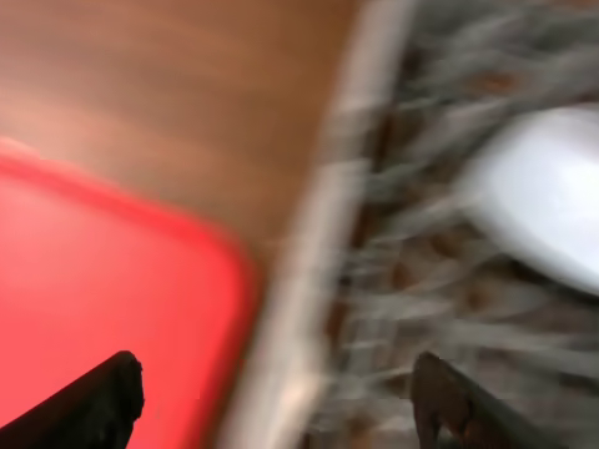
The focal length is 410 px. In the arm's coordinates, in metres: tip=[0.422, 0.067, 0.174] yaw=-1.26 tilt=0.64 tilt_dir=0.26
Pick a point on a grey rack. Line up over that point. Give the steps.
Grey rack: at (311, 299)
Spot straight below the gripper: (265, 331)
Error right in the picture ≈ 0.028 m
Error up in the picture ≈ 0.021 m
Picture right, in the arm's axes = (cos(yaw), sin(yaw)) = (cos(-1.26), sin(-1.26)) = (0.306, -0.952)
Picture up, in the arm's axes = (-sin(yaw), cos(yaw)) = (0.952, 0.306)
Move = error right * picture right + error up * picture up = 0.028 * (0.306, -0.952) + 0.021 * (0.952, 0.306) = (0.029, -0.020) m
New position = tip + move = (0.422, 0.067) + (0.029, -0.020) = (0.451, 0.047) m
Distance to move = sqrt(0.029^2 + (-0.020)^2) = 0.035 m
Already lined up (within 0.02 m)? 0.035 >= 0.02, so no
